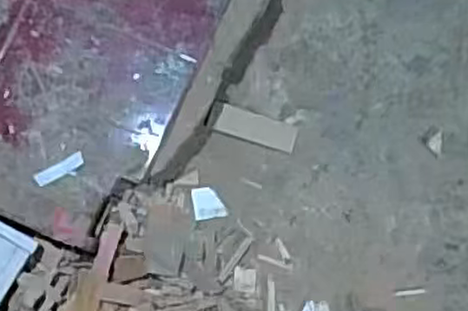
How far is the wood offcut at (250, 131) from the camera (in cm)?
124.6
